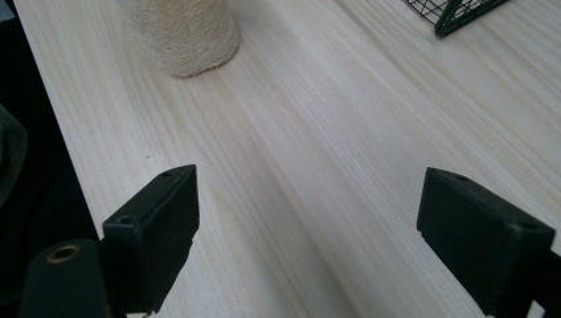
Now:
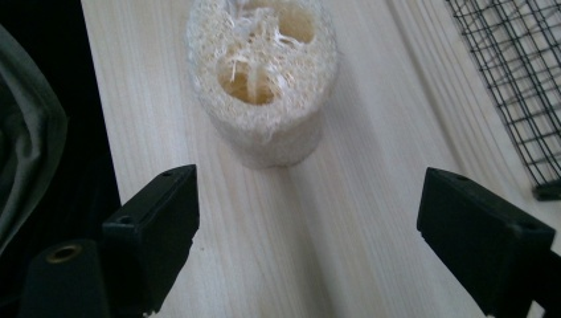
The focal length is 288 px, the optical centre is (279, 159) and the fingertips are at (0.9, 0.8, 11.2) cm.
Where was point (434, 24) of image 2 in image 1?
out of view
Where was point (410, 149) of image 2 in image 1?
[321, 29]
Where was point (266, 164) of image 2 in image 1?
[196, 70]
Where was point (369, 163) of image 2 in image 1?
[290, 50]
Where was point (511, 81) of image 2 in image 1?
out of view
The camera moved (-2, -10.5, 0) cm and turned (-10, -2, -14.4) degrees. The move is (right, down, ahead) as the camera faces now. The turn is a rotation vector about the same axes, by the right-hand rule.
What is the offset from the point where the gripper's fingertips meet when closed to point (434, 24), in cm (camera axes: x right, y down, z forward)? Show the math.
Match in image 1: out of view, so can't triangulate
Estimated depth ≈ 19.3 cm
Right of the camera ≈ 10.5 cm
Down from the camera ≈ -9.2 cm
From the fingertips = (right, down, depth) − fingertips = (10.5, -9.2, 19.3) − (0.9, 0.8, 11.2) = (9.6, -10.0, 8.1) cm
Between the fingers? no
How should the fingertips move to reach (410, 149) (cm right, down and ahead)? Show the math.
Match in image 1: (321, 29)
Lens distortion: small
With the camera's turn undone = (321, 29) rotated by (10, 2, 14.4) degrees = (377, -20)
Parallax in y = -20 − 149 = -169 px
Pixels from centre = -20 − 159 = -179 px
Depth = (focal length × move down − pixels from centre × move ahead) ÷ parallax = (288 × (-10.5) − (-179) × 0) ÷ (-169) = (-3024 − 0) ÷ (-169) = -3024 ÷ (-169) = 17.9 cm
Right of the camera = (x − centre x) × depth ÷ focal length = (410 − 279) × 17.9 ÷ 288 = 8.1 cm
Down from the camera = (y − centre y) × depth ÷ focal length = (149 − 159) × 17.9 ÷ 288 = -0.6 cm
From the fingertips = (right, down, depth) − fingertips = (8.1, -0.6, 17.9) − (0.9, 0.8, 11.2) = (7.2, -1.4, 6.7) cm
Between the fingers? no
